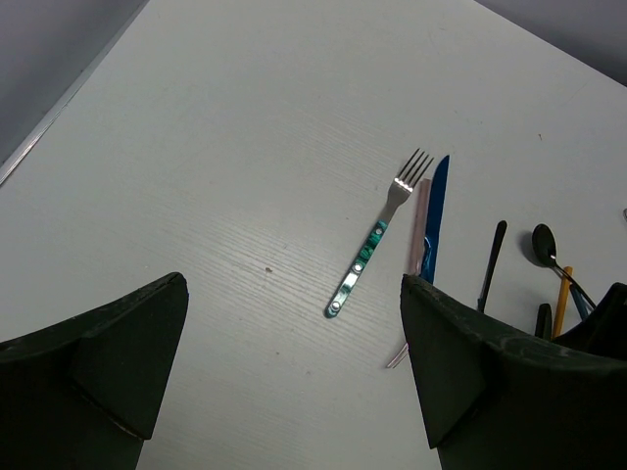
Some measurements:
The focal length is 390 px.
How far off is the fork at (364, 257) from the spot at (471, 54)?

approximately 339 mm

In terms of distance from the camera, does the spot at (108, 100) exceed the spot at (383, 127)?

nope

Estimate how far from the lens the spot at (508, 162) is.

approximately 482 mm

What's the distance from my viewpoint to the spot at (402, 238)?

approximately 420 mm

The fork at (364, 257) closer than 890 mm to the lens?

yep

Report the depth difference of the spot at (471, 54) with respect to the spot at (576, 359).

approximately 450 mm

